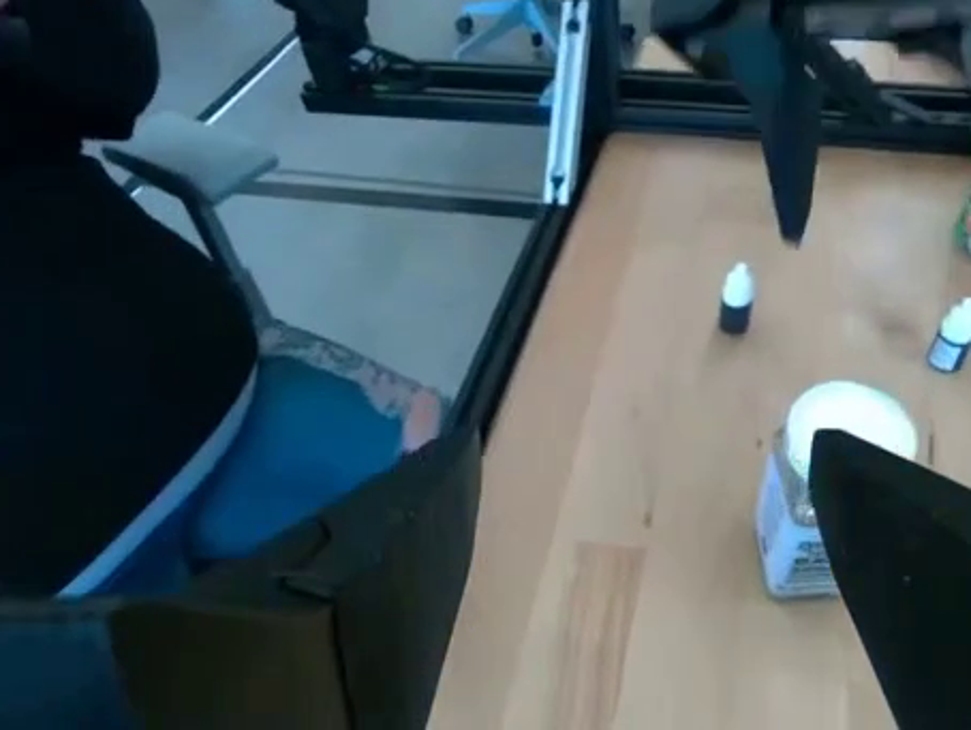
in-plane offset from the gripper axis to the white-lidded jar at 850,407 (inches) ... right: 3.4 / down: 2.2
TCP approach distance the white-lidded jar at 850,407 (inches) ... 5.3
